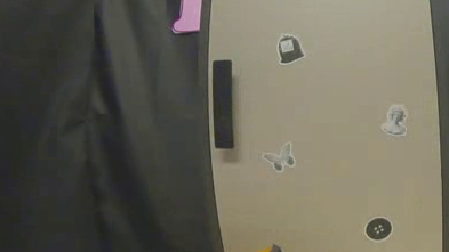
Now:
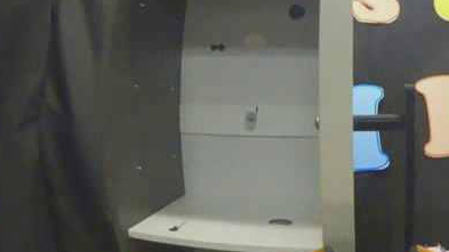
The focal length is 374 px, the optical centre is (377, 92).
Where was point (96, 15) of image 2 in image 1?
[146, 21]
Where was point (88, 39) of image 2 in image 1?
[140, 41]
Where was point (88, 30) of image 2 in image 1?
[140, 34]
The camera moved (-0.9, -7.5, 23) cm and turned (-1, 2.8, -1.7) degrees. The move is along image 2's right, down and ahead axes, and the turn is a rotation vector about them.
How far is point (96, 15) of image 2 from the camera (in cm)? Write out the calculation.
In image 1: (146, 21)
Lens distortion: too large to triangulate
Depth ≈ 103.4 cm
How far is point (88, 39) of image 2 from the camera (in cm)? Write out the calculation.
In image 1: (140, 41)
Lens distortion: too large to triangulate
Depth ≈ 100.1 cm
